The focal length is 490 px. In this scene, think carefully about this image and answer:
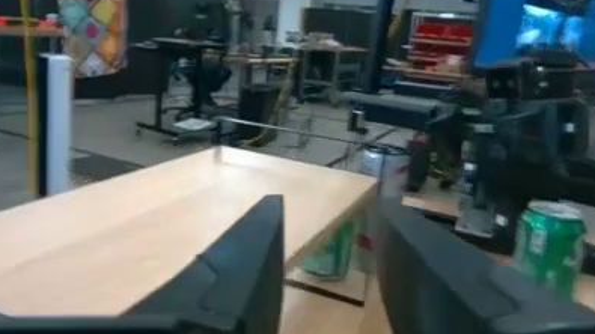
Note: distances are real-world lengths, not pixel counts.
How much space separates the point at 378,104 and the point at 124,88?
5220 millimetres

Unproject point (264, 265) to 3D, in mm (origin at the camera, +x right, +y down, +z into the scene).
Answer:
(-5, 15, 74)

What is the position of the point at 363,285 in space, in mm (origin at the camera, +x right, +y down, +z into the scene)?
(78, 139, 592)

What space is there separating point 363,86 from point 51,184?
78.16 inches

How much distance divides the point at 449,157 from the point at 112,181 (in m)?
0.396

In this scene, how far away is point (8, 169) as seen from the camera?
337.3 centimetres

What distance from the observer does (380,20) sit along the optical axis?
124.3 cm

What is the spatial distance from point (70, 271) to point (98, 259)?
0.068 ft

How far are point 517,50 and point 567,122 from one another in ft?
2.130

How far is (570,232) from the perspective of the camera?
51.8 cm

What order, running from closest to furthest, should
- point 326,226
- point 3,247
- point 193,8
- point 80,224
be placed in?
point 3,247 < point 80,224 < point 326,226 < point 193,8

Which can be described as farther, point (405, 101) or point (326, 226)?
point (405, 101)

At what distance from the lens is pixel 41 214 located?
13.31 inches

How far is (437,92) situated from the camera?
127.8 centimetres

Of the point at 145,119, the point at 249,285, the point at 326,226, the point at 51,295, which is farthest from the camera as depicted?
the point at 145,119

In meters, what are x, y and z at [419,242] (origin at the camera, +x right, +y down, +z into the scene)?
(0.020, 0.012, 0.082)

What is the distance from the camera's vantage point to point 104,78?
222.23 inches

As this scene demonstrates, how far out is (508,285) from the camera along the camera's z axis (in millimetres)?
68

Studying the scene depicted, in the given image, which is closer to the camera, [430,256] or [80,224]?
[430,256]

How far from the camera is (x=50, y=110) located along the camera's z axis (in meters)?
2.465

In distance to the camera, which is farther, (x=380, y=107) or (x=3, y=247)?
(x=380, y=107)

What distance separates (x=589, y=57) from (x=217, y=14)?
11.901ft

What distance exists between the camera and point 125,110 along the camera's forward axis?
541.7 centimetres
